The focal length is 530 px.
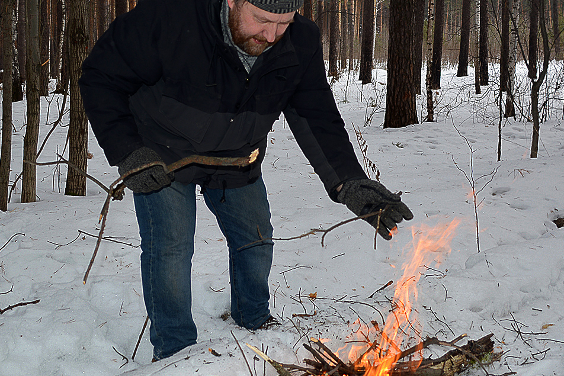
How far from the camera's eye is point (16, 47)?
11322 millimetres

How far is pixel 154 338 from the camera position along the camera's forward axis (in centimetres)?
251

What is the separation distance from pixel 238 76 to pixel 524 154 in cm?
575

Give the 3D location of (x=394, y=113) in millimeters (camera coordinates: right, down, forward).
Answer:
(1921, -1267, 8993)

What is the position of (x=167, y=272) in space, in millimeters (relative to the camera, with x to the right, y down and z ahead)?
(-523, 385, 2408)

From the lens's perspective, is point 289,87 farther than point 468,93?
No

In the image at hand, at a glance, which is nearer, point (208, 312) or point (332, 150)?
point (332, 150)

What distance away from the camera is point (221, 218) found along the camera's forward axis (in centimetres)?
267

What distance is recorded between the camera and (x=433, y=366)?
2.41m

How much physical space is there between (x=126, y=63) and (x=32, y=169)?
11.0 ft

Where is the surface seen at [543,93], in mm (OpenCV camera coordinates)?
(5946, -2155, 11941)

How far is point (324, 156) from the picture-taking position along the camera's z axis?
2551mm

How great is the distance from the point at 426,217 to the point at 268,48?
2731 mm

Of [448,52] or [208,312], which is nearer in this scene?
[208,312]

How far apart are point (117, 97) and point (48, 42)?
1181cm

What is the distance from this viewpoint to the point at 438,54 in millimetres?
12801

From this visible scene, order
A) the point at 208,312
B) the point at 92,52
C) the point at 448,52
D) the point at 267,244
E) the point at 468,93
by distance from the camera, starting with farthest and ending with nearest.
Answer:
the point at 448,52 > the point at 468,93 > the point at 208,312 > the point at 267,244 > the point at 92,52

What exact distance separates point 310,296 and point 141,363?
1149mm

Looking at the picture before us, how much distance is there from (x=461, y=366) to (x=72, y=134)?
12.9ft

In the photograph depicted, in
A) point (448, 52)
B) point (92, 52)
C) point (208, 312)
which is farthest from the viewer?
point (448, 52)

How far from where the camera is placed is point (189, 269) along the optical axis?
245 centimetres

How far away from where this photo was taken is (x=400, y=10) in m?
8.51

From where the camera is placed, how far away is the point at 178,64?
2.20 metres
